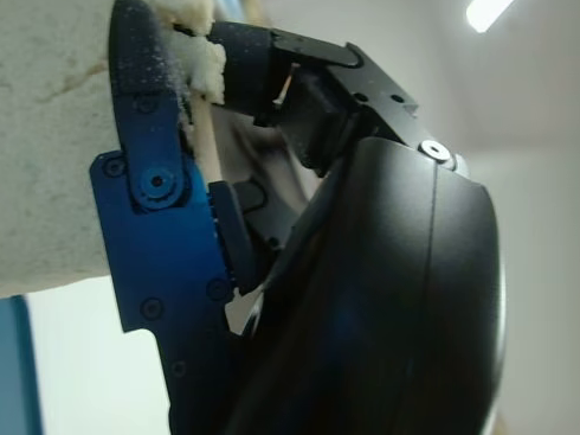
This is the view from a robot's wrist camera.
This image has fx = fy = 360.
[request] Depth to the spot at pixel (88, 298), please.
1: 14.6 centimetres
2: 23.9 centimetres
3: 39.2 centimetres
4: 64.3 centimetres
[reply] 3
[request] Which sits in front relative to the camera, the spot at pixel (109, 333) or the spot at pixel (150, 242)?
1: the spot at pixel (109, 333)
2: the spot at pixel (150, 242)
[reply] 2
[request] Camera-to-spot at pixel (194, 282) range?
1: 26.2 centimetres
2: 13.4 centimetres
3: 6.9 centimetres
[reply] 3
